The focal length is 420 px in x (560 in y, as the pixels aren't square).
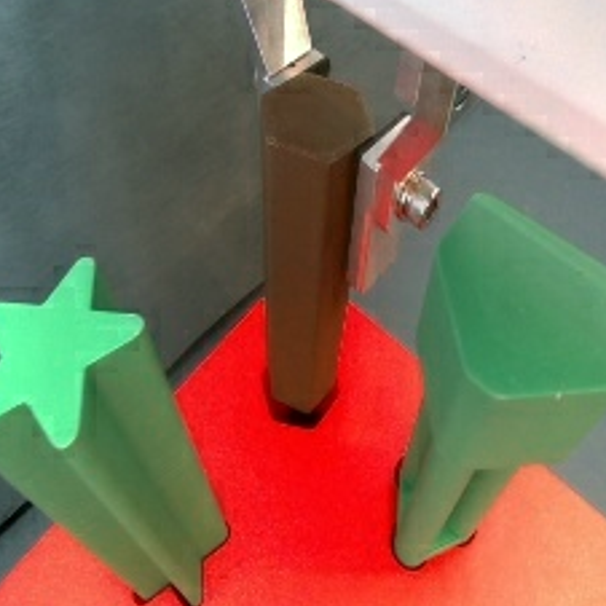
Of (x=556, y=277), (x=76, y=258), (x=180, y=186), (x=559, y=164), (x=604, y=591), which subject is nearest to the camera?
(x=556, y=277)

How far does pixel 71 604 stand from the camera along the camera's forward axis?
0.496 feet

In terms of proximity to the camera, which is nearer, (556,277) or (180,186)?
(556,277)

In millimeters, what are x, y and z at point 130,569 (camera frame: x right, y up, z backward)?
(-54, -63, -130)

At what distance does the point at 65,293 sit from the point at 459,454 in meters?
0.089

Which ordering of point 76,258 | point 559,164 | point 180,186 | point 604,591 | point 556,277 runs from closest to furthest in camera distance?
point 556,277 → point 604,591 → point 76,258 → point 180,186 → point 559,164

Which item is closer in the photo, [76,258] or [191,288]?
[76,258]

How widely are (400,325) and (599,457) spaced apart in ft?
0.391

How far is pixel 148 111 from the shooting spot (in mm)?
242

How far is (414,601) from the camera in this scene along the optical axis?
0.149 metres

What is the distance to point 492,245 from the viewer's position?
0.297 ft

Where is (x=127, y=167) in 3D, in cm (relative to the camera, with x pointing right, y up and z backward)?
(-9.9, 5.7, -23.6)

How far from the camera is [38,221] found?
21.5cm

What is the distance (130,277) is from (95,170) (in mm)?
47

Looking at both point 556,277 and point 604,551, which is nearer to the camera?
point 556,277

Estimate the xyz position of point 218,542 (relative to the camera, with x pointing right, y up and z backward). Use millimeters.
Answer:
(-32, -68, -158)

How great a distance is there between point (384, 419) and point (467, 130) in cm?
26.2

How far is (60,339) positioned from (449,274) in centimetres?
8.0

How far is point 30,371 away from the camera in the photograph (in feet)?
0.262

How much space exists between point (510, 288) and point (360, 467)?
105mm

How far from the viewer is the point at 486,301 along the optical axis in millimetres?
84

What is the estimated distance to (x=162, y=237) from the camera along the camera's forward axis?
0.246 metres

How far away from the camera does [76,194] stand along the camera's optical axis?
22.4cm
